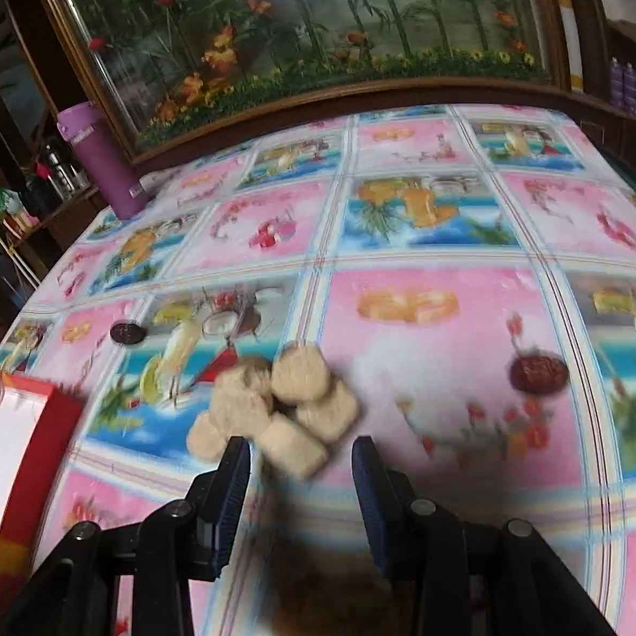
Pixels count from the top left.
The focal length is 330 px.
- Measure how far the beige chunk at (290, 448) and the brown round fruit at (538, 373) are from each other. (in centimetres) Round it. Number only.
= 10
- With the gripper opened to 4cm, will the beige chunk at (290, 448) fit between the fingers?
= Yes
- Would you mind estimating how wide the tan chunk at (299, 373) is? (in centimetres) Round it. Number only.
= 2
